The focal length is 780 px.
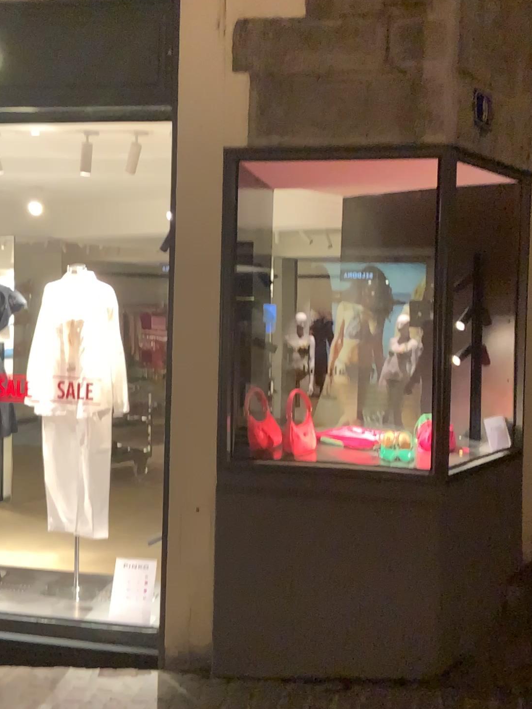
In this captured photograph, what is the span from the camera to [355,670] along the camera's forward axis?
11.2ft

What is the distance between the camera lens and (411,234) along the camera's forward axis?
14.7 feet

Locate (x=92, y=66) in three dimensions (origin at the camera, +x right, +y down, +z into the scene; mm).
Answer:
(-807, -1339, 3575)

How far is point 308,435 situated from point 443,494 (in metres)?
0.69

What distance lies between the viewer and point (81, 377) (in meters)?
4.14

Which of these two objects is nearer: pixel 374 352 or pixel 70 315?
pixel 70 315

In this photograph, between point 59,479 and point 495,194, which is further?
point 59,479

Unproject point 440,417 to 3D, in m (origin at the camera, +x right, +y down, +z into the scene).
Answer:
(0.75, 0.27, 3.39)

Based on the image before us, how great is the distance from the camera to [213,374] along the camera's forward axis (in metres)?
3.57

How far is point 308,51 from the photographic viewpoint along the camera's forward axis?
336 cm

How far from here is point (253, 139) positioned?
340 centimetres

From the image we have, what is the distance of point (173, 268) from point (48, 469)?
56.1 inches

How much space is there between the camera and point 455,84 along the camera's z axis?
3.29 meters

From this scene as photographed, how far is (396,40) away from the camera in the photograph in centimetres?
329

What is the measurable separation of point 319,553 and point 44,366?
1712mm

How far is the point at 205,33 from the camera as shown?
3.46 m

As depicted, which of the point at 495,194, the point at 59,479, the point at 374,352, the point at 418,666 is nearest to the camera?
the point at 418,666

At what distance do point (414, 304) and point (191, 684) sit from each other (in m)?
2.20

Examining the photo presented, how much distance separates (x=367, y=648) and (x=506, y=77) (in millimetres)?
2728

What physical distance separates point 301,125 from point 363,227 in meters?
1.49

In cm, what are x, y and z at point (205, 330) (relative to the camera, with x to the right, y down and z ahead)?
(-27, -11, 356)

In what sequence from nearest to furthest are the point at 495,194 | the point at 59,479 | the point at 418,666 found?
the point at 418,666 < the point at 495,194 < the point at 59,479

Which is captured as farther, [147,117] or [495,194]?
[495,194]
